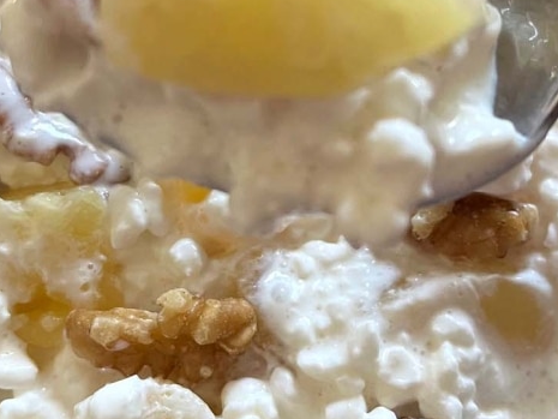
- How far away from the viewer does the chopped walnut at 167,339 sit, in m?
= 0.197
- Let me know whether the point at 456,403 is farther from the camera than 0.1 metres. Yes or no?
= Yes
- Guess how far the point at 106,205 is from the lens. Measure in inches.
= 8.2
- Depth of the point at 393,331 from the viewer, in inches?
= 7.9
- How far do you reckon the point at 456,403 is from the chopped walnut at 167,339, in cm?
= 3.4
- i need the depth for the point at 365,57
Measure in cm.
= 16.9
